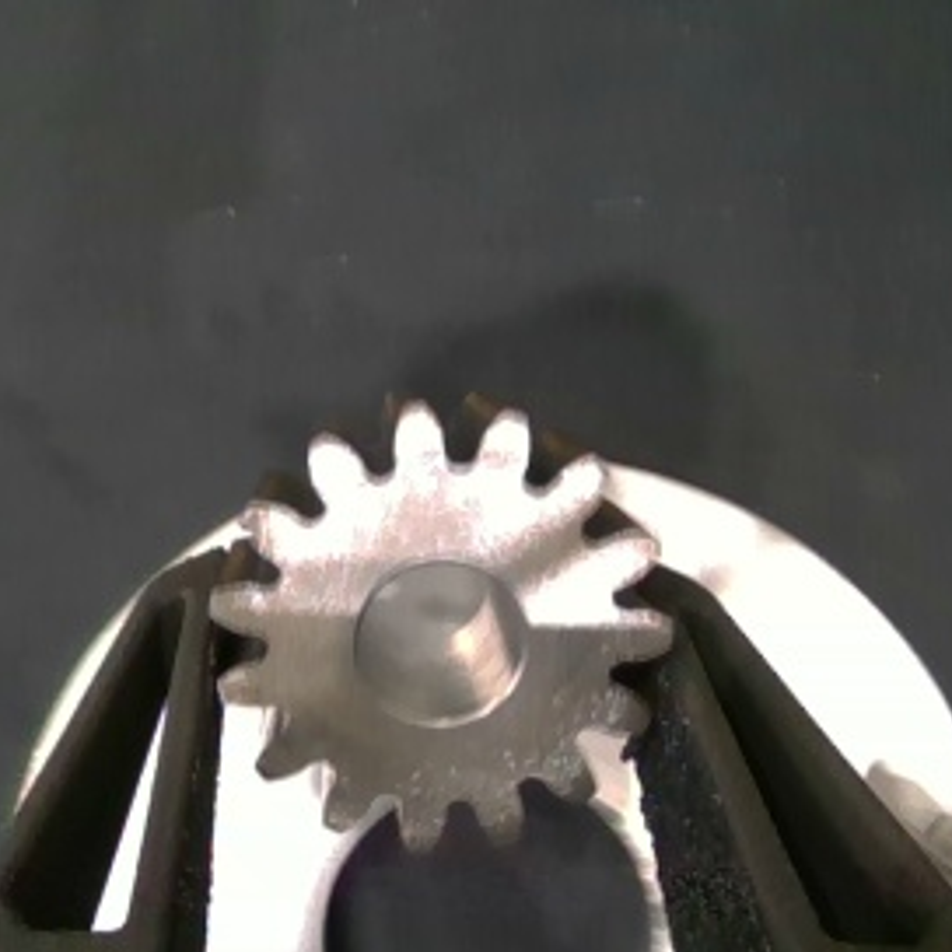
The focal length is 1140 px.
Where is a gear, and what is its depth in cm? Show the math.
Position in the image: (446, 526)
Endpoints: (412, 404), (464, 799)
Span in pixels = sqrt((464 - 412)^2 + (799 - 404)^2) = 398 px
True span ≈ 3.8 cm
Depth = focal length * true span / span in pixels = 1140 * 3.8 / 398 = 10.9 cm
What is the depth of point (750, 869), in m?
0.083
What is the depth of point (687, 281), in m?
0.155
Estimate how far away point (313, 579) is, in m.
0.102
